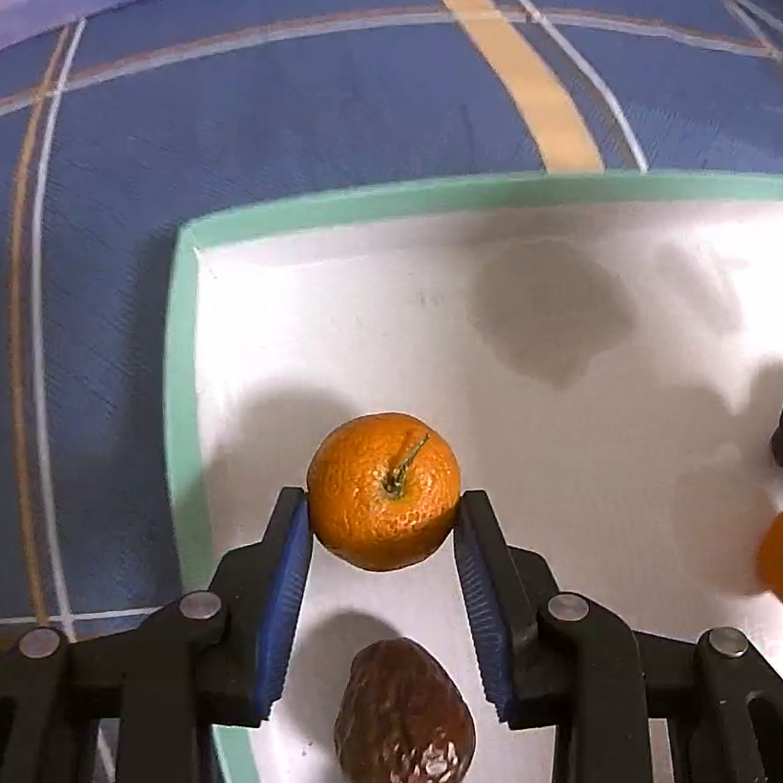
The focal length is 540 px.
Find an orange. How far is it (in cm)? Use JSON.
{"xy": [384, 481], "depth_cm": 10.4}
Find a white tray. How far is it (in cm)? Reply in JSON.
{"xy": [606, 345], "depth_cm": 16.5}
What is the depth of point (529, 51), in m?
0.210
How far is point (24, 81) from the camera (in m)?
0.203
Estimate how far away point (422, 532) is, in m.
0.102
